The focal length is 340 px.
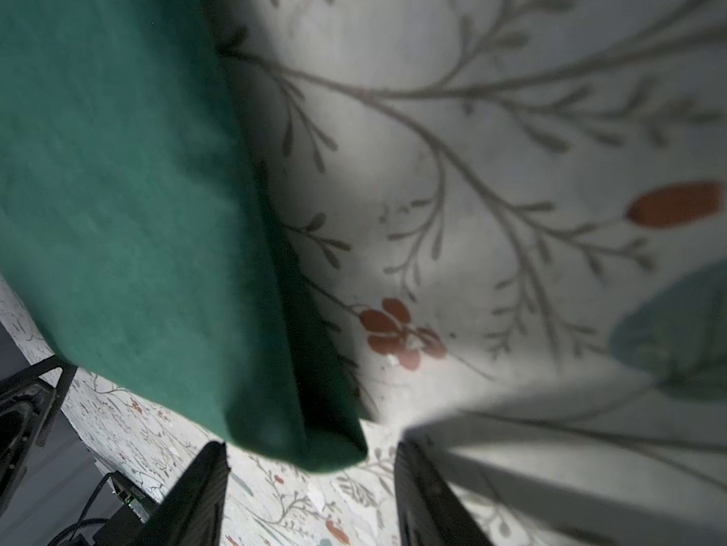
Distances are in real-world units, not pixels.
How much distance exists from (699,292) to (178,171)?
89 mm

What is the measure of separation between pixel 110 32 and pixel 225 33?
0.072 ft

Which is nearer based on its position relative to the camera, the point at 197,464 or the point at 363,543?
the point at 197,464

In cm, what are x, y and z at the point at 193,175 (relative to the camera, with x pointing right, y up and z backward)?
(-3.7, 2.0, -6.9)

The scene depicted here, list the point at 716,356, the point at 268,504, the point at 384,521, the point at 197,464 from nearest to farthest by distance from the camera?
the point at 716,356
the point at 197,464
the point at 384,521
the point at 268,504

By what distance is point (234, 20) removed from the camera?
6.2 cm

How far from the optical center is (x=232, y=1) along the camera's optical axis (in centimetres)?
6.0

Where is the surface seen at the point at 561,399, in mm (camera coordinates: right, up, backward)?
(35, -22, -70)

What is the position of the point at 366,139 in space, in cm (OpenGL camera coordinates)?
(0.0, 2.3, -6.3)

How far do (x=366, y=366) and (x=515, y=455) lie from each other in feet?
0.120

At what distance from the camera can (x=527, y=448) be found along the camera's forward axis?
78mm

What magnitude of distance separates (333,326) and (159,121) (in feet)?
0.197

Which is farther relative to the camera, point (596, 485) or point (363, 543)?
point (363, 543)

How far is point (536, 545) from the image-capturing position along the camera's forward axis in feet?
0.299

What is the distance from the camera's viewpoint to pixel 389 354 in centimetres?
8.6

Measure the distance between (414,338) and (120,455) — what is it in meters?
0.503

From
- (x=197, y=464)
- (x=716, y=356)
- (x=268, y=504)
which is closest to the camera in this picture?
(x=716, y=356)

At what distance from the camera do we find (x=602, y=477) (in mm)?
73

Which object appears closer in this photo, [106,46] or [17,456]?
[106,46]

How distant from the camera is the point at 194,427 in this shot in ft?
0.618

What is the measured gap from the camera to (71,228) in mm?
99

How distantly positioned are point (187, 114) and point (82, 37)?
0.027 metres

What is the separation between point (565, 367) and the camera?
0.066 meters
